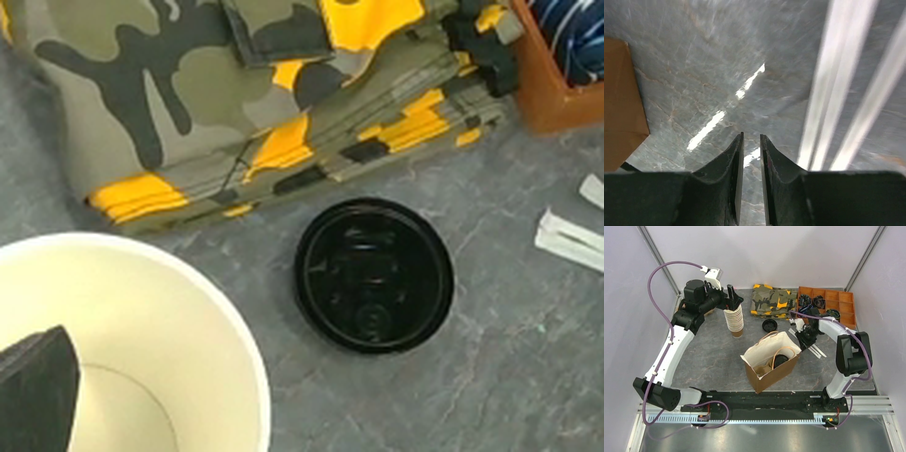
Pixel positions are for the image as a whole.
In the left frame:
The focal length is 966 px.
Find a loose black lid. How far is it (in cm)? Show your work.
Pixel: (374, 278)
Edge pixels: (293, 276), (452, 276)
Apparent span = 452 − 293 = 159 px
True span ≈ 9.0 cm
Distance from the camera = focal length × true span ÷ apparent span = 966 × 9.0 ÷ 159 = 54.7 cm
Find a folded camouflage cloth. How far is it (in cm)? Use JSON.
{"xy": [244, 5], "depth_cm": 55.1}
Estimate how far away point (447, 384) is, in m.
0.533
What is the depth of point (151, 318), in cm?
26.4
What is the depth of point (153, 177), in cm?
50.0
